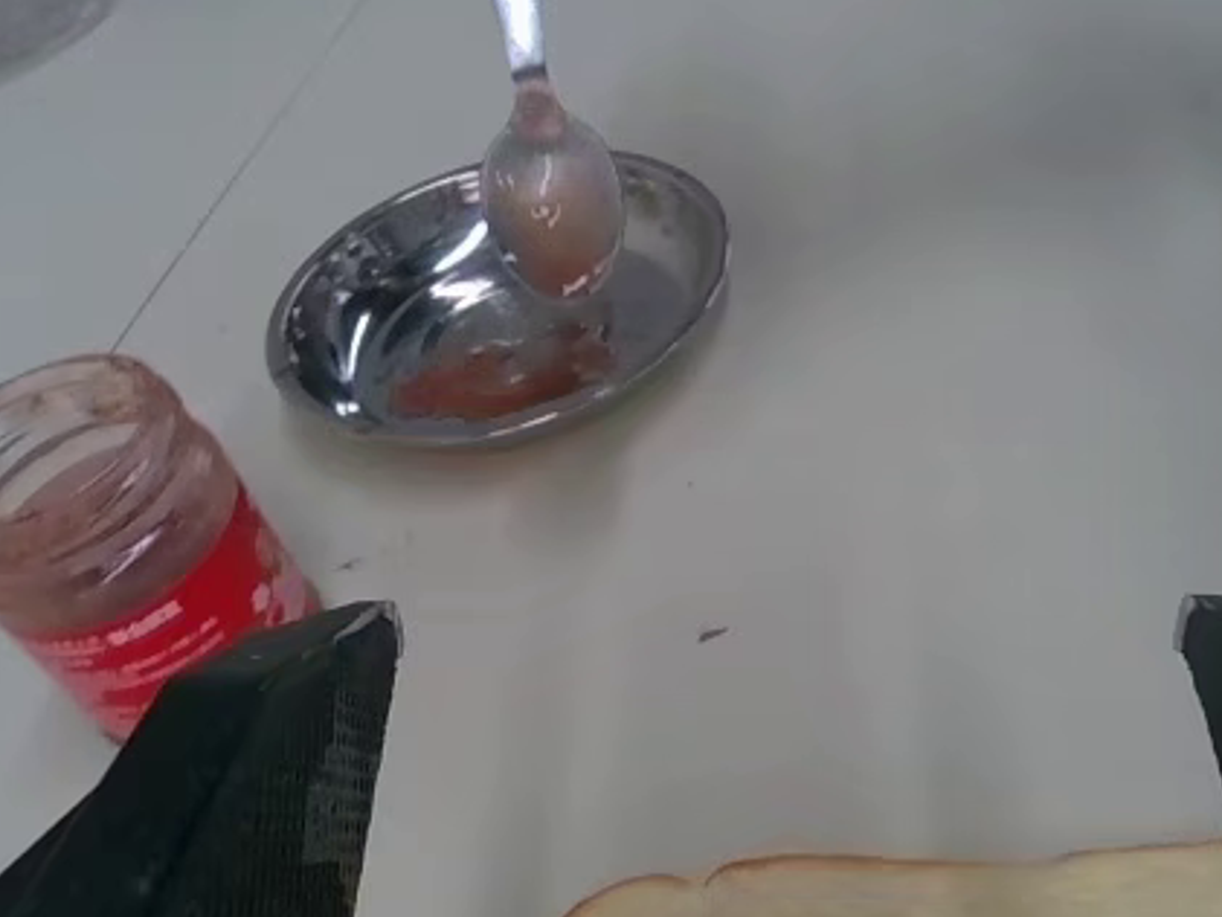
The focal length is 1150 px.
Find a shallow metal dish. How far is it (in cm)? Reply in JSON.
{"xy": [410, 282], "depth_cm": 36.2}
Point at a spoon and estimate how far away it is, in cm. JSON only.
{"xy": [552, 178], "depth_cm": 28.1}
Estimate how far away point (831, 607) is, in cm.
26.0
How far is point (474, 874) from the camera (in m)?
0.229
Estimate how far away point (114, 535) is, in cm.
21.7
